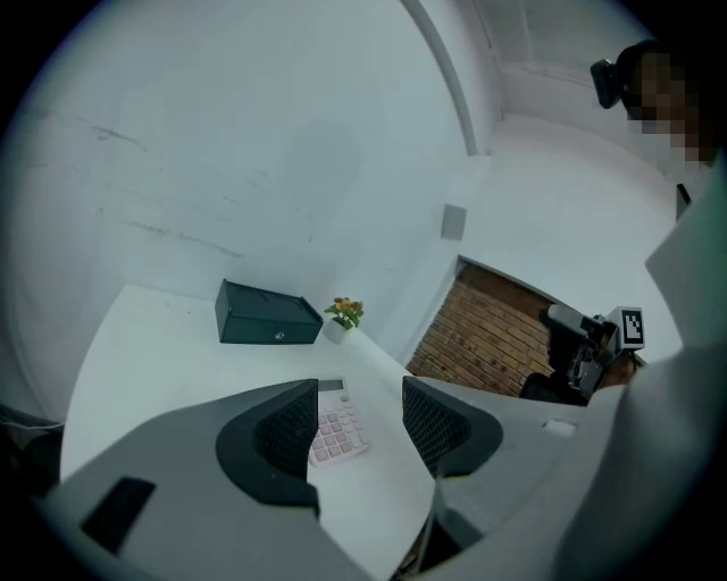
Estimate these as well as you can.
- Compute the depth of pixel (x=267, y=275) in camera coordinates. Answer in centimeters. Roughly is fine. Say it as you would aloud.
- forty-six centimetres
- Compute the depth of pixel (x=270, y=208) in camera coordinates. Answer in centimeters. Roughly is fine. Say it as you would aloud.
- thirty-nine centimetres
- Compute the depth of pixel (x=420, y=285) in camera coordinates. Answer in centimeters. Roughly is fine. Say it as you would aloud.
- one hundred fifteen centimetres
